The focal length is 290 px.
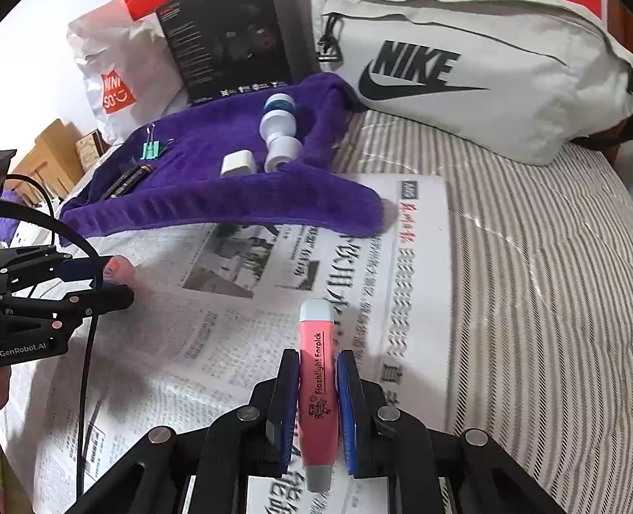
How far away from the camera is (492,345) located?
0.126 meters

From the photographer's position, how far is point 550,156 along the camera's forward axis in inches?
8.02

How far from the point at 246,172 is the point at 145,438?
0.203m

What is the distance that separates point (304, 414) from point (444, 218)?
145mm

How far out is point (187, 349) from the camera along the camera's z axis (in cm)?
15.4

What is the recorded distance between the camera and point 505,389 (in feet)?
0.360

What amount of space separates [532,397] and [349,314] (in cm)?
11.2

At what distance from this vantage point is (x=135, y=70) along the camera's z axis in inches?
13.51

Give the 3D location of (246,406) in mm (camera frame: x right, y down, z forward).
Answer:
(-22, 45, 78)

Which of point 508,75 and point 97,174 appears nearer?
point 508,75

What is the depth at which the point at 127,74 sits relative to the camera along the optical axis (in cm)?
33.4

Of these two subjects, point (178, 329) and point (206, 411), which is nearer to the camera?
point (206, 411)

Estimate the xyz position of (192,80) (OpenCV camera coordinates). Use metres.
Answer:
(-0.223, -0.328, 0.417)

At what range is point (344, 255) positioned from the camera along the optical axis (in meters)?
0.178

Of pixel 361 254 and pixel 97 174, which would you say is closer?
pixel 361 254

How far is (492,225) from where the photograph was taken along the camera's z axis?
0.581ft

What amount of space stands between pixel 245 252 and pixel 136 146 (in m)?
0.339

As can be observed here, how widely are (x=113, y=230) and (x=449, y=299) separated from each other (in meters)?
0.319

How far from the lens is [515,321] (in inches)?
5.17

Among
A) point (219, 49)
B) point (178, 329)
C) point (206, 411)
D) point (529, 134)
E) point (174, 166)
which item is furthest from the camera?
point (219, 49)

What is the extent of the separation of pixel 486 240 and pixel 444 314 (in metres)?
0.071

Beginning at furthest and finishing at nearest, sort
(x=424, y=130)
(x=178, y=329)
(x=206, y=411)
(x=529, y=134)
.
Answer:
(x=424, y=130) → (x=529, y=134) → (x=178, y=329) → (x=206, y=411)

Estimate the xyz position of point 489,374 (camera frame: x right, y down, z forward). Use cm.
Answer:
(8.7, 5.7, 11.7)
